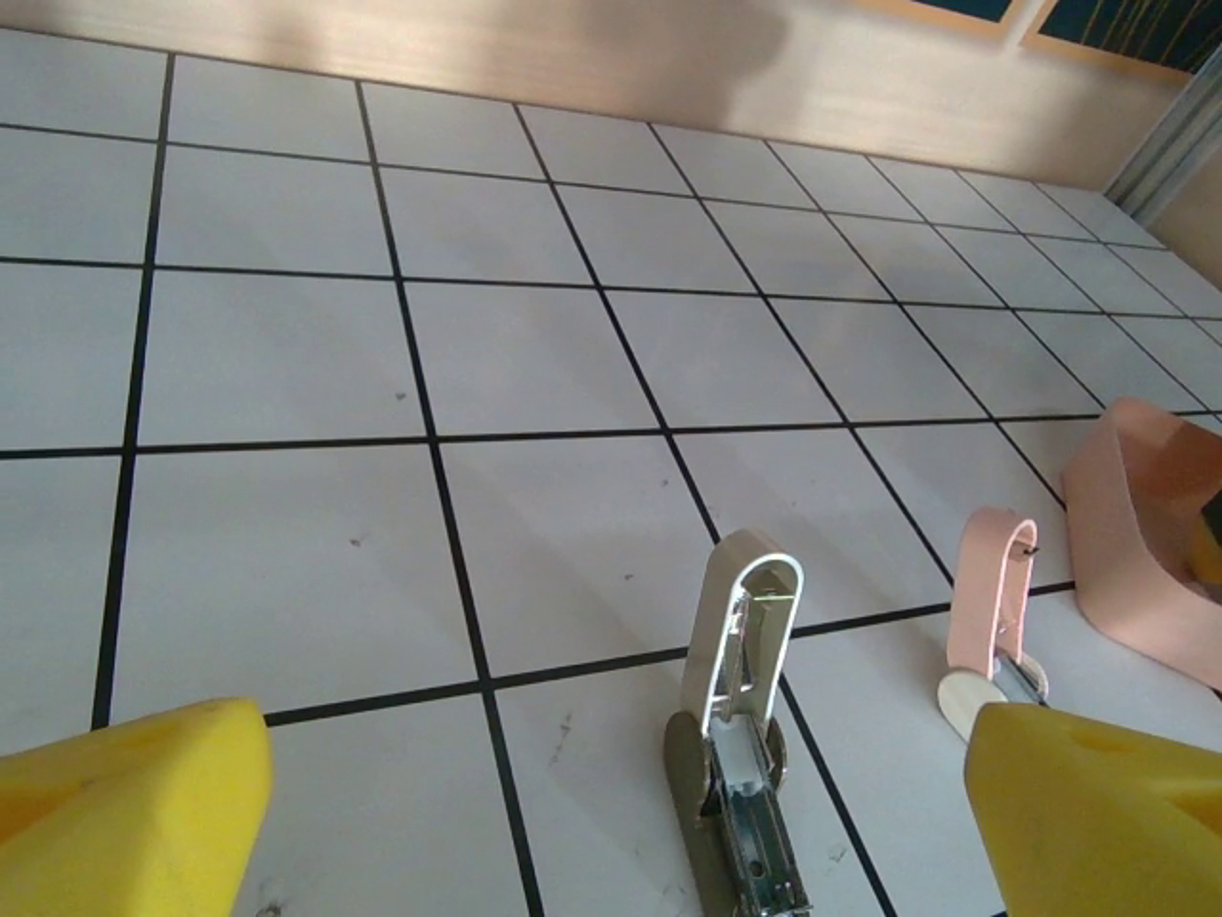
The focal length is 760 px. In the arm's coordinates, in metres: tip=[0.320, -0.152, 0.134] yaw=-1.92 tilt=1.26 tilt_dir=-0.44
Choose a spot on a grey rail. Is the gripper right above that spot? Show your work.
Grey rail: pixel (758, 851)
Going straight down, the gripper lands: below the picture
Offset right in the picture ≈ 0.072 m
Offset up in the picture ≈ 0.027 m
Picture right, in the arm's axes = (cos(yaw), sin(yaw)) = (cos(-1.92), sin(-1.92)) = (-0.342, -0.940)
Picture up, in the arm's axes = (-sin(yaw), cos(yaw)) = (0.940, -0.342)
Move = offset right × picture right + offset up × picture up = 0.072 × (-0.342, -0.940) + 0.027 × (0.940, -0.342) = (0.001, -0.077) m
New position = tip + move = (0.320, -0.152) + (0.001, -0.077) = (0.321, -0.229) m
Distance to move = √(0.001² + (-0.077)²) = 0.077 m
Lined up (within 0.02 m)? 0.077 ≥ 0.02, so no
